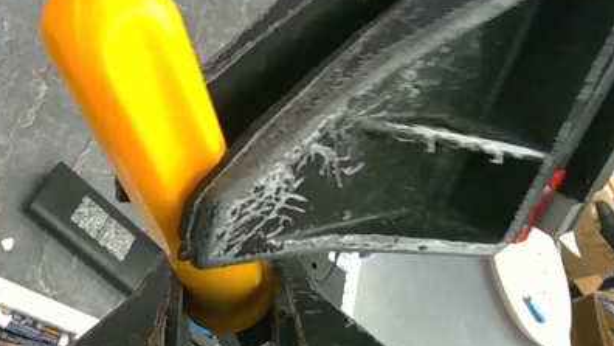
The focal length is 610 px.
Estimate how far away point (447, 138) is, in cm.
10.4
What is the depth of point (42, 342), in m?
0.304
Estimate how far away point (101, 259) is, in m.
0.350
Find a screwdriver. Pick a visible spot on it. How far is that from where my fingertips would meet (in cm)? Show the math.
Where the fingertips would meet: at (230, 259), depth: about 14.9 cm
Screwdriver: at (115, 38), depth: about 7.1 cm
Ahead = object depth - fingertip depth = 7.1 - 14.9 = -7.8 cm
Right of the fingertips: about -1.2 cm
Down from the fingertips: about -3.6 cm
Total distance = sqrt(ahead^2 + right^2 + down^2) = sqrt((-7.8)^2 + (-1.2)^2 + (-3.6)^2) = 8.7 cm
